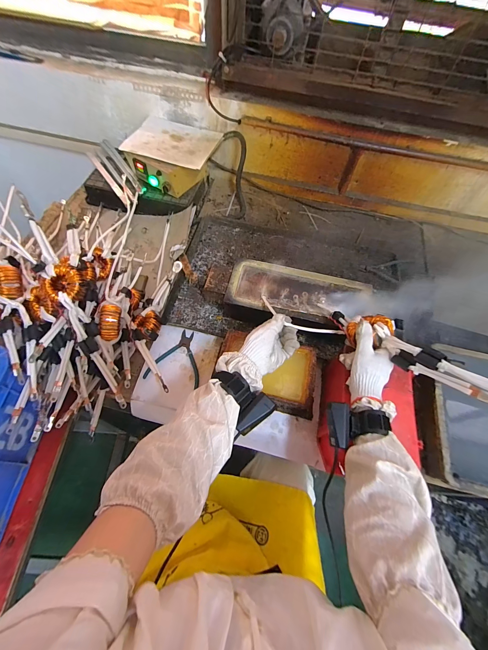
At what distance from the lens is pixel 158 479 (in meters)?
0.304

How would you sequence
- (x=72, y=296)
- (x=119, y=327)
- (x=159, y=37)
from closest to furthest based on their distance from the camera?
(x=72, y=296)
(x=119, y=327)
(x=159, y=37)

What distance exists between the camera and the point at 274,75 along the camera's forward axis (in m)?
0.729

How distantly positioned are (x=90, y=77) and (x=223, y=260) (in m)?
0.719

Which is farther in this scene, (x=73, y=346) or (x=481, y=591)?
(x=481, y=591)

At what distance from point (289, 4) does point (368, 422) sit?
98.4 cm

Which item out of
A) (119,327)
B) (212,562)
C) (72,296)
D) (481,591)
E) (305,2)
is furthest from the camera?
(481,591)

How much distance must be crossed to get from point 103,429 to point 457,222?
1.487 meters

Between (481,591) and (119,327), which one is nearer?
(119,327)

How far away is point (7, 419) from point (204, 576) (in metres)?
0.483

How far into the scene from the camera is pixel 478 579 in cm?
118.4

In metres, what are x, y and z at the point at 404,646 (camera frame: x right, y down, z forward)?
(0.133, 0.267, 0.230)

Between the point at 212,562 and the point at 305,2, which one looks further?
the point at 305,2

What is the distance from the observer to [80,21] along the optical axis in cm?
80.9

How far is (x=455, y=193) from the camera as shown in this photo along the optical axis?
0.887 metres

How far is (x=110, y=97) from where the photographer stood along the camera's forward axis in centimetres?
88.2

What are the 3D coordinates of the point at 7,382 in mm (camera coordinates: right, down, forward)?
(-429, 105, 503)

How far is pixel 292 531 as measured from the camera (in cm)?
51.4

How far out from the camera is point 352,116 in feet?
2.546

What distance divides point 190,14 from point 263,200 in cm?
50.2

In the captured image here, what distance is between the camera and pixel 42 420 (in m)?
0.578

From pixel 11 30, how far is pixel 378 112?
1.132m

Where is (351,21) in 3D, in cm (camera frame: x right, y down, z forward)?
(25.9, -73.3, 66.9)
